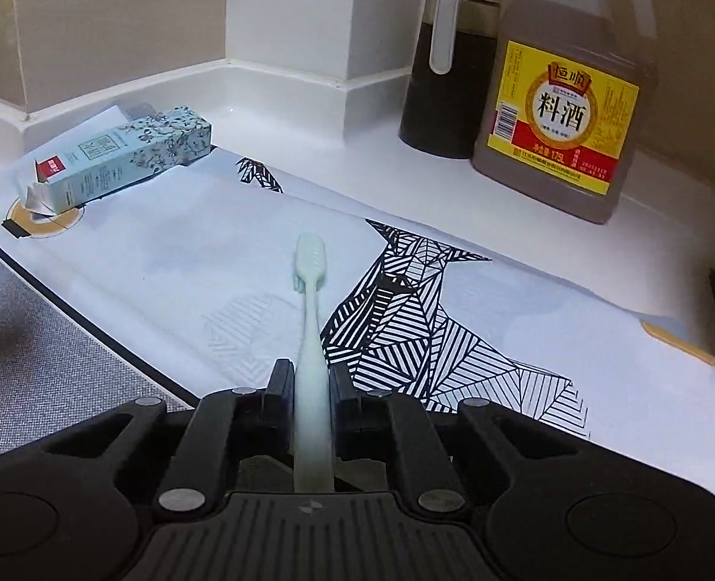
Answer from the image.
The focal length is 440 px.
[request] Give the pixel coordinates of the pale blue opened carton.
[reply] x=129, y=158
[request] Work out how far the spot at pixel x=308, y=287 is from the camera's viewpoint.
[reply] 20.2 centimetres
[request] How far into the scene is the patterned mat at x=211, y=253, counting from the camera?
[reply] 22.7 centimetres
